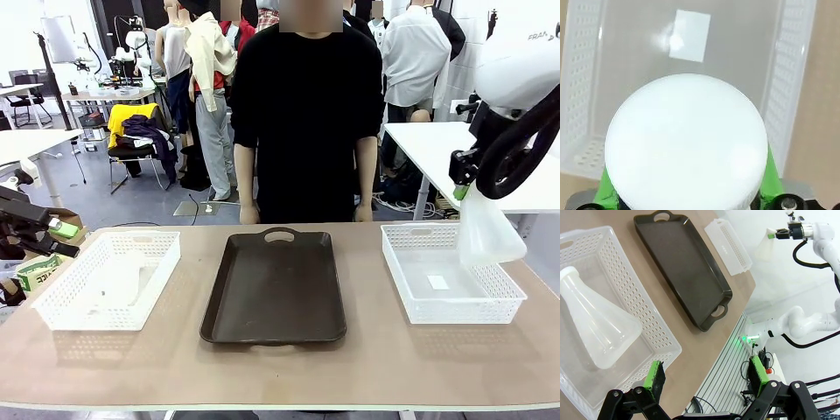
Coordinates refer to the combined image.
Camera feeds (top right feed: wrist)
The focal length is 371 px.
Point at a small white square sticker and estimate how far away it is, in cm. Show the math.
Location: (690, 32)
Edge pixels: (684, 59), (693, 12)
Size in the image = sqrt((693 - 684)^2 + (59 - 12)^2) = 48 px
True size: about 5.0 cm
Distance = focal length * true size / size in the image = 371 * 5.0 / 48 = 38.6 cm
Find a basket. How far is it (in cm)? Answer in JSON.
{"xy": [592, 6], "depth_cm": 35.1}
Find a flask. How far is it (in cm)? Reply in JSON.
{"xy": [686, 148], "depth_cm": 11.1}
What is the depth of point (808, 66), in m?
0.39
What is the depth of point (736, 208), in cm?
10.2
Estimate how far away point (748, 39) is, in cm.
38.1
